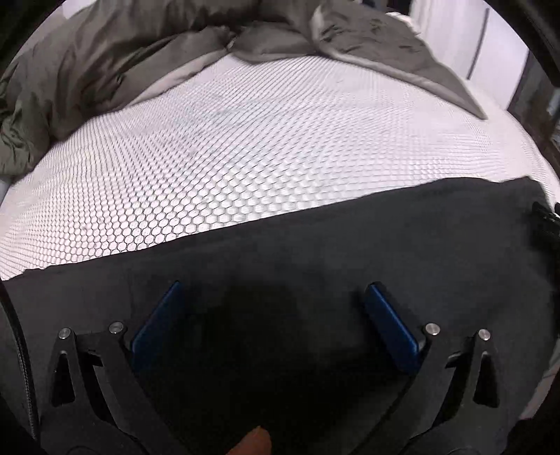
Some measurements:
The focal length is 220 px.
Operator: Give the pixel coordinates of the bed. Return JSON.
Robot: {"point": [245, 147]}
